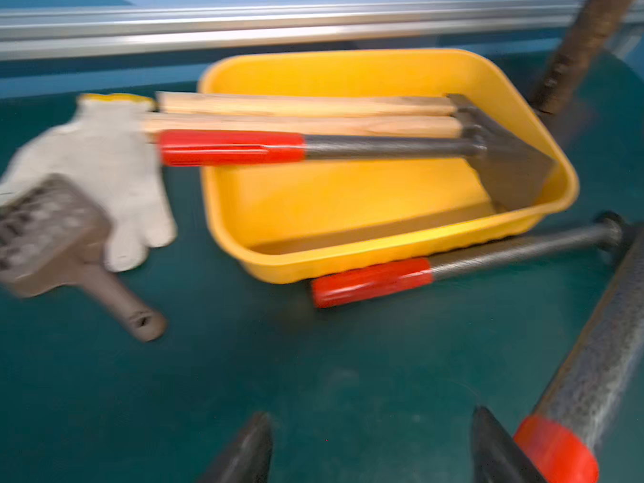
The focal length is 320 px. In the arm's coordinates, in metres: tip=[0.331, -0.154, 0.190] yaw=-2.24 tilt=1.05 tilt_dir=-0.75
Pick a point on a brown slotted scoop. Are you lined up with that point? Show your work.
Brown slotted scoop: at (37, 243)
Going straight down, the gripper lands at: (334, 442)
Gap right in the image ≈ -0.250 m
Gap up in the image ≈ 0.127 m
Image right, in the arm's axes = (cos(yaw), sin(yaw)) = (cos(-2.24), sin(-2.24)) = (-0.620, -0.784)
Image up, in the arm's axes = (-sin(yaw), cos(yaw)) = (0.784, -0.620)
Move = gap right × image right + gap up × image up = -0.250 × (-0.620, -0.784) + 0.127 × (0.784, -0.620) = (0.255, 0.117) m
Goal = tip + move = (0.331, -0.154) + (0.255, 0.117) = (0.586, -0.037) m
Length of the move = √(0.255² + 0.117²) = 0.281 m
Lined up (within 0.02 m)? 0.281 ≥ 0.02, so no
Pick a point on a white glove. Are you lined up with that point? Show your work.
White glove: at (98, 150)
Going straight down, the gripper lands at: (334, 442)
Gap right in the image ≈ -0.257 m
Gap up in the image ≈ 0.239 m
Image right, in the arm's axes = (cos(yaw), sin(yaw)) = (cos(-2.24), sin(-2.24)) = (-0.620, -0.784)
Image up, in the arm's axes = (-sin(yaw), cos(yaw)) = (0.784, -0.620)
Move = gap right × image right + gap up × image up = -0.257 × (-0.620, -0.784) + 0.239 × (0.784, -0.620) = (0.347, 0.053) m
Goal = tip + move = (0.331, -0.154) + (0.347, 0.053) = (0.678, -0.101) m
Length of the move = √(0.347² + 0.053²) = 0.351 m
Lined up (within 0.02 m)? 0.351 ≥ 0.02, so no
